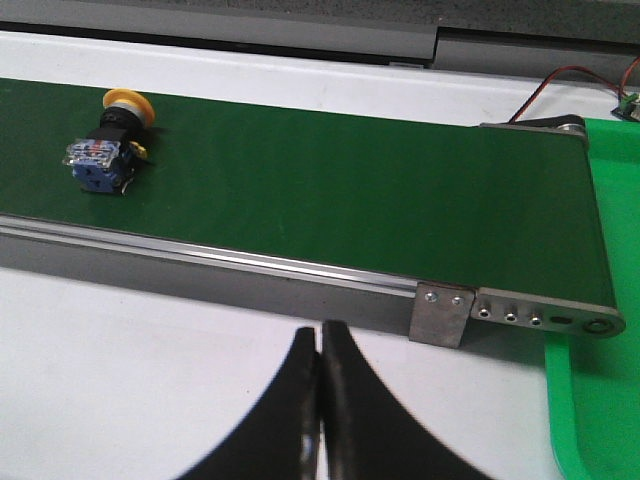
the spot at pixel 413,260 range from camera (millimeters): 297
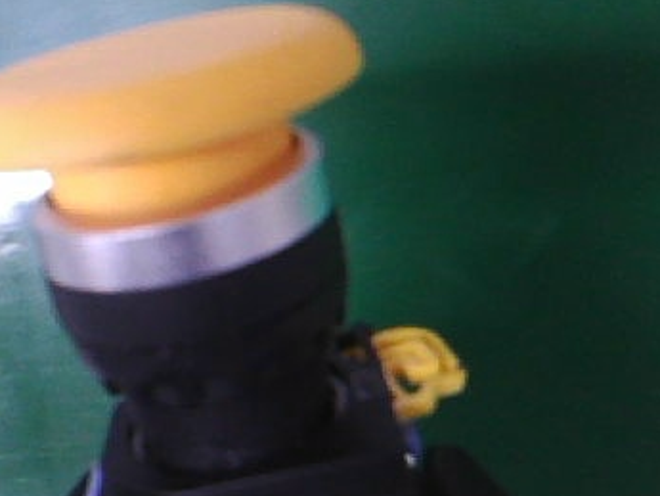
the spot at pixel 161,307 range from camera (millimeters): 88
